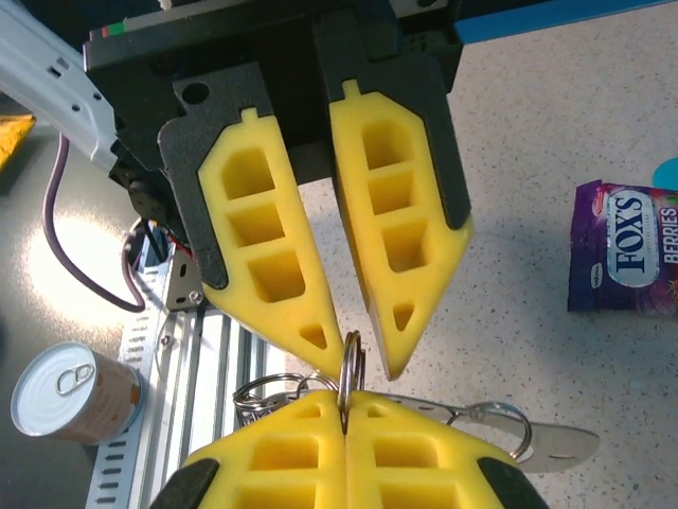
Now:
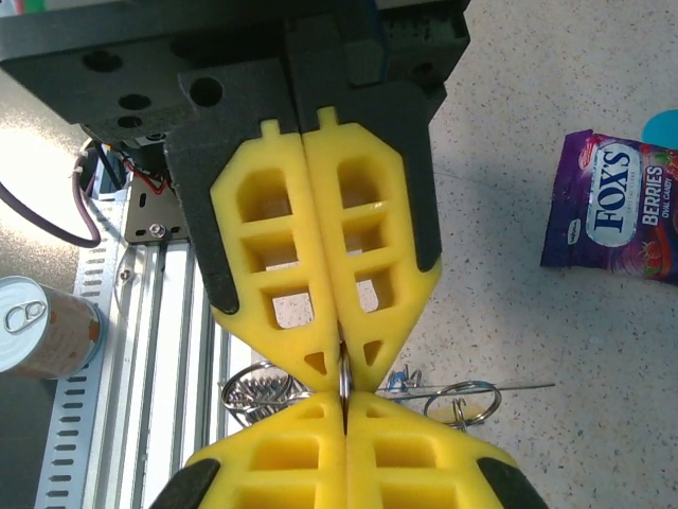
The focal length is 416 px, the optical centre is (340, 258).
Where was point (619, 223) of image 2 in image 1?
[640, 263]
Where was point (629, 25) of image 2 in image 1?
[623, 88]
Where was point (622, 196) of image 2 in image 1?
[639, 238]
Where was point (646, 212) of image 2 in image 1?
[667, 251]
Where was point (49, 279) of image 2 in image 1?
[96, 348]
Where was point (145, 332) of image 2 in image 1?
[183, 395]
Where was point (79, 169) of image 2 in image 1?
[128, 246]
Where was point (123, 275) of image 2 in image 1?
[163, 340]
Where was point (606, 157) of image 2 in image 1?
[618, 203]
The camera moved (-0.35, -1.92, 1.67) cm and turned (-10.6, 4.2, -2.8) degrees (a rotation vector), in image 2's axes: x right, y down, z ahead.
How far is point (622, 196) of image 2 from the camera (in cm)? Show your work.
In image 1: (639, 238)
Lens distortion: small
Corrected for the turn = (639, 238) rotated by (10.6, -4.2, 2.8) degrees = (603, 176)
Parallax in y = 176 - 196 = -20 px
Pixels from centre = 176 - 258 = -82 px
Depth = (focal length * move down - pixels from centre * move ahead) / parallax = (416 * (-1.92) - (-82) * 1.67) / (-20) = (-798.72 - (-136.94)) / (-20) = -661.78 / (-20) = 33.1 cm
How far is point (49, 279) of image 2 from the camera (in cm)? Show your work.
In image 1: (96, 348)
Lens distortion: small
Corrected for the turn = (96, 348) rotated by (10.6, -4.2, 2.8) degrees = (56, 259)
Parallax in y = 259 - 279 = -20 px
Pixels from centre = 259 - 258 = 1 px
Depth = (focal length * move down - pixels from centre * move ahead) / parallax = (416 * (-1.92) - 1 * 1.67) / (-20) = (-798.72 - 1.67) / (-20) = -800.39 / (-20) = 40.0 cm
